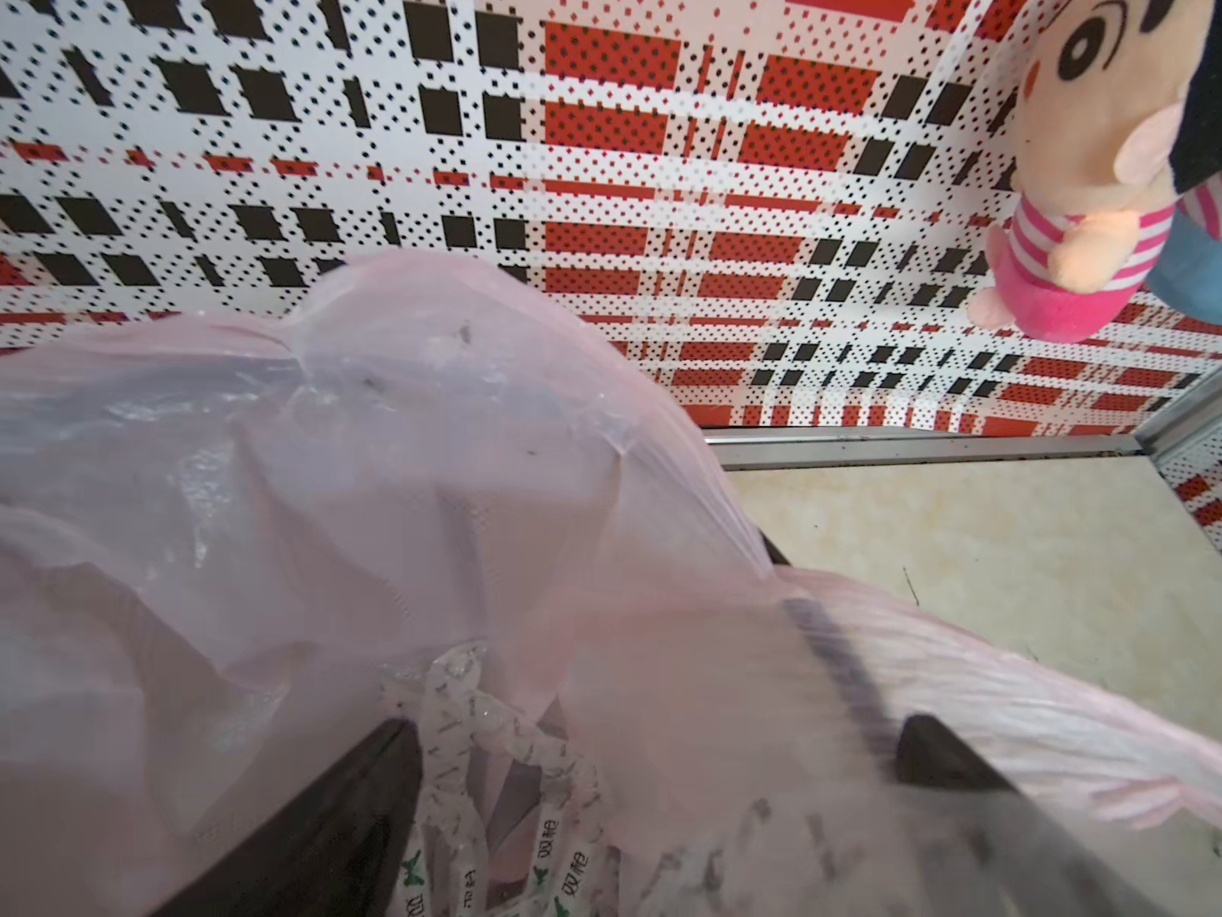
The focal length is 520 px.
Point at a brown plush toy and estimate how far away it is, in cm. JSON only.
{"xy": [1159, 83], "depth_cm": 20.3}
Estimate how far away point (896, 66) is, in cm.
28.3
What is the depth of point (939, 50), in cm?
28.0
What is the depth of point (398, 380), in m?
0.126
